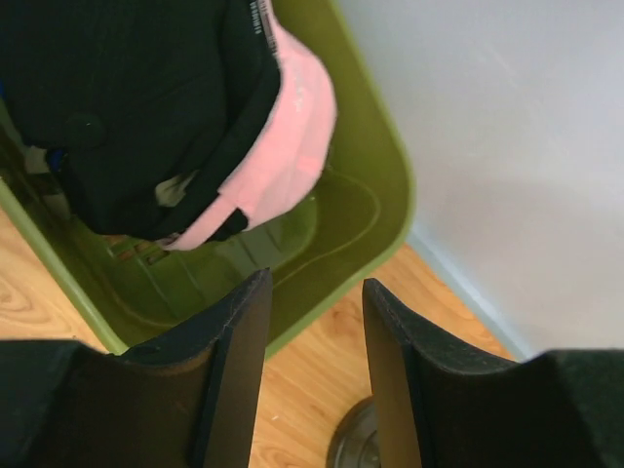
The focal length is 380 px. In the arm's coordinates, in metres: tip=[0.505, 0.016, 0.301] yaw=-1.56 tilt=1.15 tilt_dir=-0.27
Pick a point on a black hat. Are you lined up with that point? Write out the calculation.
Black hat: pixel (152, 92)
Spot straight below the gripper: (176, 298)
Gap right in the picture ≈ -0.061 m
Gap up in the picture ≈ 0.096 m
Picture right, in the arm's axes = (cos(yaw), sin(yaw)) = (cos(-1.56), sin(-1.56)) = (0.011, -1.000)
Picture up, in the arm's axes = (-sin(yaw), cos(yaw)) = (1.000, 0.011)
Move = gap right * picture right + gap up * picture up = -0.061 * (0.011, -1.000) + 0.096 * (1.000, 0.011) = (0.095, 0.062) m
New position = tip + move = (0.505, 0.016) + (0.095, 0.062) = (0.600, 0.078) m
Length of the move = sqrt(0.095^2 + 0.062^2) = 0.113 m
Lined up (within 0.02 m)? 0.113 >= 0.02, so no
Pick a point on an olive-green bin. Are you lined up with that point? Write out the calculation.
Olive-green bin: pixel (133, 290)
Spot straight below the gripper: (176, 298)
Gap right in the picture ≈ -0.040 m
Gap up in the picture ≈ 0.006 m
Picture right, in the arm's axes = (cos(yaw), sin(yaw)) = (cos(-1.56), sin(-1.56)) = (0.011, -1.000)
Picture up, in the arm's axes = (-sin(yaw), cos(yaw)) = (1.000, 0.011)
Move = gap right * picture right + gap up * picture up = -0.040 * (0.011, -1.000) + 0.006 * (1.000, 0.011) = (0.006, 0.040) m
New position = tip + move = (0.505, 0.016) + (0.006, 0.040) = (0.511, 0.056) m
Length of the move = sqrt(0.006^2 + 0.040^2) = 0.040 m
Lined up (within 0.02 m)? 0.040 >= 0.02, so no
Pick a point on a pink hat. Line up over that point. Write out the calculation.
Pink hat: pixel (278, 173)
Spot straight below the gripper: (176, 298)
Gap right in the picture ≈ 0.035 m
Gap up in the picture ≈ 0.092 m
Picture right, in the arm's axes = (cos(yaw), sin(yaw)) = (cos(-1.56), sin(-1.56)) = (0.011, -1.000)
Picture up, in the arm's axes = (-sin(yaw), cos(yaw)) = (1.000, 0.011)
Move = gap right * picture right + gap up * picture up = 0.035 * (0.011, -1.000) + 0.092 * (1.000, 0.011) = (0.092, -0.034) m
New position = tip + move = (0.505, 0.016) + (0.092, -0.034) = (0.597, -0.018) m
Length of the move = sqrt(0.092^2 + (-0.034)^2) = 0.098 m
Lined up before moving (within 0.02 m)? 0.098 >= 0.02, so no
